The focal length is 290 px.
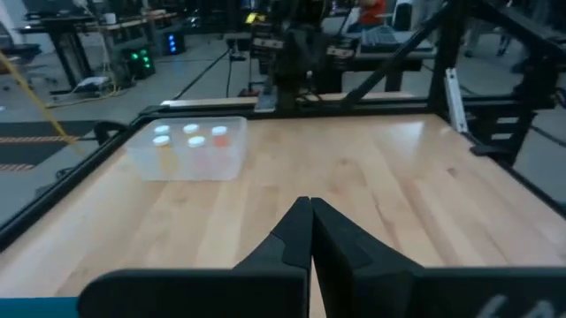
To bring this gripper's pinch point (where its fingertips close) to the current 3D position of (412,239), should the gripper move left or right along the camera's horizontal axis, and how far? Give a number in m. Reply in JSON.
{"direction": "right", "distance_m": 0.144}

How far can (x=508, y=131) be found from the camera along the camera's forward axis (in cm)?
69.7

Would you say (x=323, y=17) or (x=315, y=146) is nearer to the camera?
(x=323, y=17)

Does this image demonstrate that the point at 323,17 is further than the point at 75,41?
No

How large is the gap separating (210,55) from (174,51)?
66.0cm

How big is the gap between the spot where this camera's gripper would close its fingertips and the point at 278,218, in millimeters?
288

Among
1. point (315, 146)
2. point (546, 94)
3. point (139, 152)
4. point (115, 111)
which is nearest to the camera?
point (139, 152)

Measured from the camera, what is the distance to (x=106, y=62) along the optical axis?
3768 mm

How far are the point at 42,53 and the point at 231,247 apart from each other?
5.52 metres

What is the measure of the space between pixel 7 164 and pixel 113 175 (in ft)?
8.40

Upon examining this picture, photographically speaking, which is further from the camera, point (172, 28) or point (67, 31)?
point (172, 28)

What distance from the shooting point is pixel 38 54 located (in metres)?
4.09

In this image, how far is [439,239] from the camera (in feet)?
1.13

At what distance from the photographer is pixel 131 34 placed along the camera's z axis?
4.16 metres

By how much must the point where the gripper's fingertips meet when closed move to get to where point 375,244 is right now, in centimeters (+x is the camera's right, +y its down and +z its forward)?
(1.2, 0.1, -4.1)

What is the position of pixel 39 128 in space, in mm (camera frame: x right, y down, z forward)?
(-2486, -338, 2860)

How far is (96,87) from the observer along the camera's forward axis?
148.45 inches

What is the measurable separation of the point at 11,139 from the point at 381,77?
3.44 metres

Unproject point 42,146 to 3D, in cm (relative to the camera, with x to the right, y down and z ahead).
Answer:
(-214.3, -14.0, 250.2)

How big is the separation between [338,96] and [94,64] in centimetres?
429.2

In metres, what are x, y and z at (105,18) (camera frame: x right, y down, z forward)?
(-2.366, -1.896, 3.727)

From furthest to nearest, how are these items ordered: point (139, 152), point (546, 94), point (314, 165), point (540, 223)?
1. point (546, 94)
2. point (314, 165)
3. point (139, 152)
4. point (540, 223)

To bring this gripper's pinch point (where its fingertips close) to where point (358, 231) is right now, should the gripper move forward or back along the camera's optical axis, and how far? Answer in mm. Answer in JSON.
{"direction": "back", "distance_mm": 34}

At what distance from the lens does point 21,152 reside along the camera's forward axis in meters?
2.42

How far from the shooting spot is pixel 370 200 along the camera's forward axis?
41.3 centimetres

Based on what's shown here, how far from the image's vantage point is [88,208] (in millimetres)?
428

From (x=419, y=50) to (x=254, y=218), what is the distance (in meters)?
0.79
